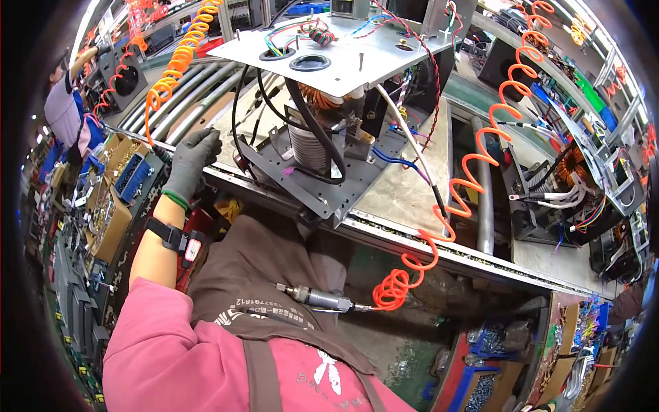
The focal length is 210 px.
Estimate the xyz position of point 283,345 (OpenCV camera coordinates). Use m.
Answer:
(-0.058, 0.141, 0.173)

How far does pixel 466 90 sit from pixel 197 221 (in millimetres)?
1280

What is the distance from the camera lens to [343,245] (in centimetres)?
57.1

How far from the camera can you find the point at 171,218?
0.793 feet

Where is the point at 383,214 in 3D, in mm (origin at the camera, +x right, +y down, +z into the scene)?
(87, 18, 436)

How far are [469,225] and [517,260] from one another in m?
0.617

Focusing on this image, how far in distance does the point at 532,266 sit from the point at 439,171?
15.43 inches

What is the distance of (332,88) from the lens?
151 mm

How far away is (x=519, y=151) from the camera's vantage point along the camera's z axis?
1.970 ft

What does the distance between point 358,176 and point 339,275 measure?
0.824ft

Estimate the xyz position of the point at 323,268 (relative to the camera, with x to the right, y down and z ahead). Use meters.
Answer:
(-0.046, 0.157, 0.515)

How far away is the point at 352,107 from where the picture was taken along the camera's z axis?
11.90 inches

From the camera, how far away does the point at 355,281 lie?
45.24 inches

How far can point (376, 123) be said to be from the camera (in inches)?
14.00

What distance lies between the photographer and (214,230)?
786 mm

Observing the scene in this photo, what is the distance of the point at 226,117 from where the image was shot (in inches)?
21.92

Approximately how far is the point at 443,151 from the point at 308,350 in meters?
0.577
